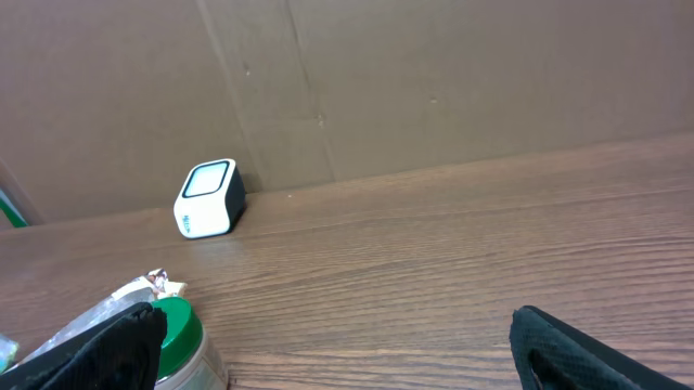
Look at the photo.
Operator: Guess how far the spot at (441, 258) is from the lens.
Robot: 39.3 centimetres
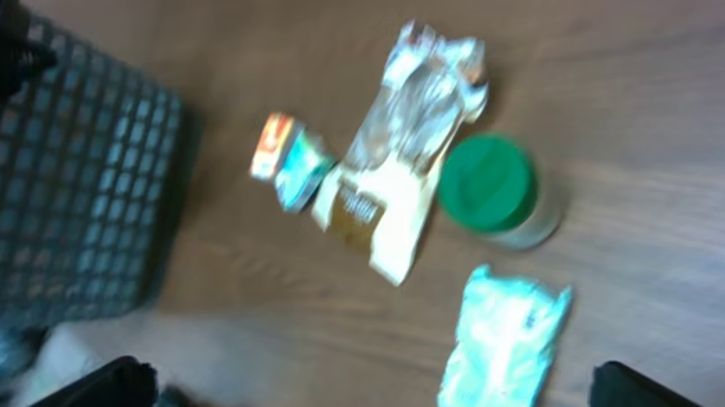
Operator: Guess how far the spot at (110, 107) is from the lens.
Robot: 59.7 centimetres
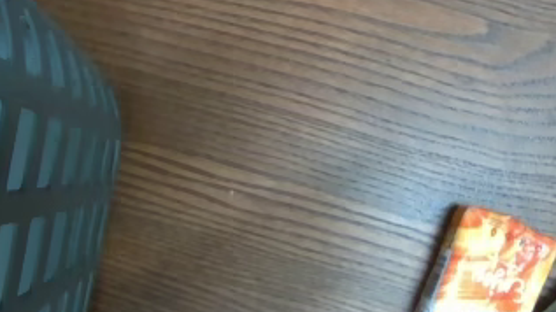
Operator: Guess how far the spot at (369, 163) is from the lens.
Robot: 33.0 centimetres
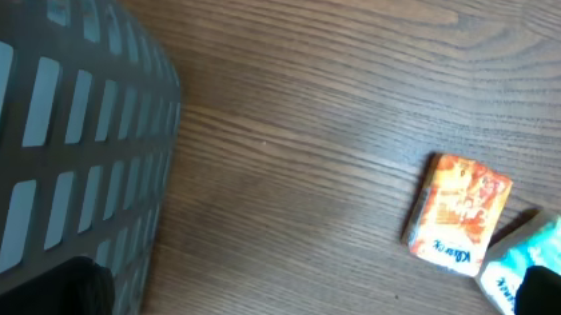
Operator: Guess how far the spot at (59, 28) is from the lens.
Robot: 13.3 centimetres
